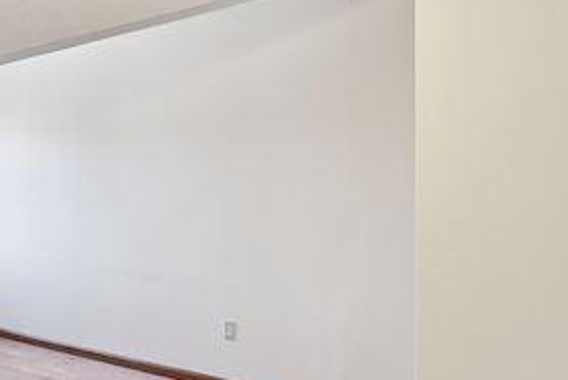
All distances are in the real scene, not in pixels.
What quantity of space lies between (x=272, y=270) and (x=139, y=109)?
1.51 metres

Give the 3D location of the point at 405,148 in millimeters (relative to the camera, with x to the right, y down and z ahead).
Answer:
(621, -226, 3498)

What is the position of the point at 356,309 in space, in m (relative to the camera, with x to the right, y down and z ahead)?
(0.38, 0.67, 3.63)

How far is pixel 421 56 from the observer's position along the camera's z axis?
2370 millimetres

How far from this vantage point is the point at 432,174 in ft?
7.72

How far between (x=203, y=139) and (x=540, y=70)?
236cm

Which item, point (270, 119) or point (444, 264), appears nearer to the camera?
point (444, 264)

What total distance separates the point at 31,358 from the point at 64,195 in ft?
4.16

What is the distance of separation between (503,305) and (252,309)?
77.9 inches

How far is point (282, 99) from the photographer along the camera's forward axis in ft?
12.6

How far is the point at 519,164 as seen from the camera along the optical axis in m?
2.21

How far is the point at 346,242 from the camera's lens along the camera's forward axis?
3.65m

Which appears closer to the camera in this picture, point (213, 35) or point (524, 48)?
point (524, 48)

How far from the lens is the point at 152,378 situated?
13.8ft

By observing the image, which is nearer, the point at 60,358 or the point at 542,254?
the point at 542,254

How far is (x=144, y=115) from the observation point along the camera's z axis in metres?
4.35

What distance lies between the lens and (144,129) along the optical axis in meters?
4.35

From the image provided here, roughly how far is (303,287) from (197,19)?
1.88 metres

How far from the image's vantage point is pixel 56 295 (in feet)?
15.7

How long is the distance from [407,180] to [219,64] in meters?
1.42

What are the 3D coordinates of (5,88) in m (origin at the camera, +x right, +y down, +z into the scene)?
(-2.39, -0.87, 5.04)
